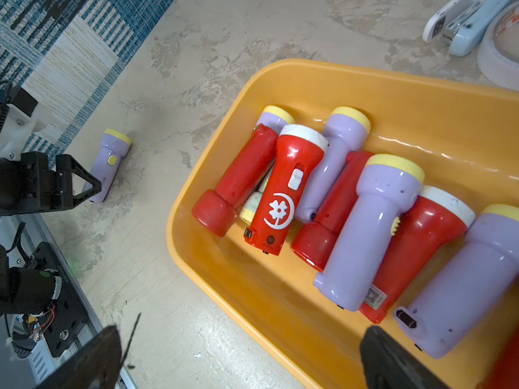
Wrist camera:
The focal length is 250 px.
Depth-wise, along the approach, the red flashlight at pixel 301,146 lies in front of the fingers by 16.9 centimetres.
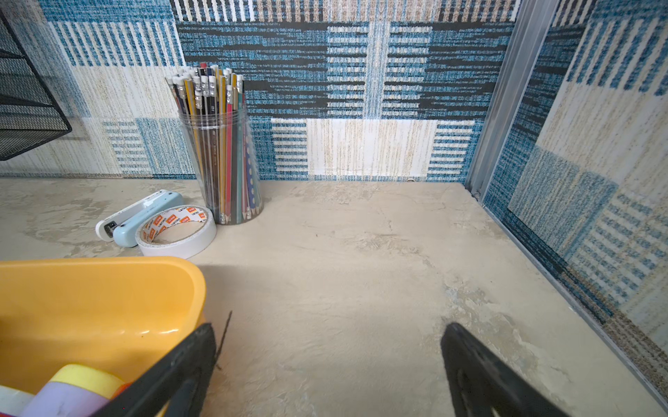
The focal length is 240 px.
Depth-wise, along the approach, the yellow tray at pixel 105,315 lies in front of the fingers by 8.6 centimetres.
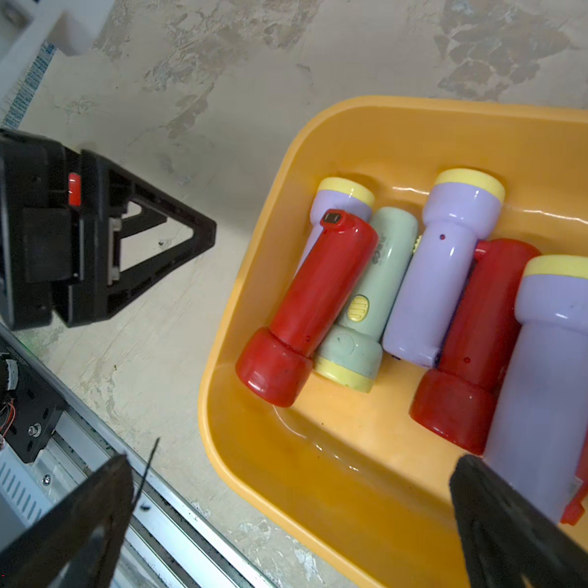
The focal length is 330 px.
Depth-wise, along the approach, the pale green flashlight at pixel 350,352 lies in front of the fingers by 11.8 centimetres.
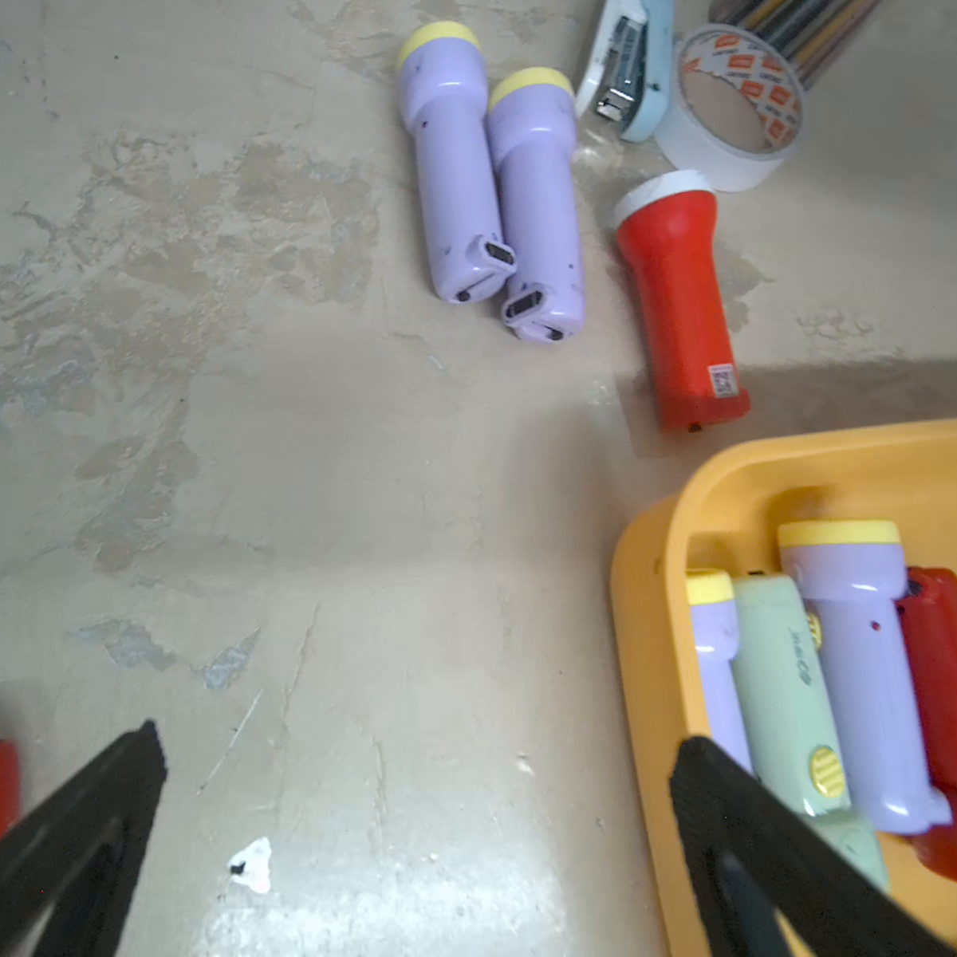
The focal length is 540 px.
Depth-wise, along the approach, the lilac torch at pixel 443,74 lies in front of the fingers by 25.2 centimetres.
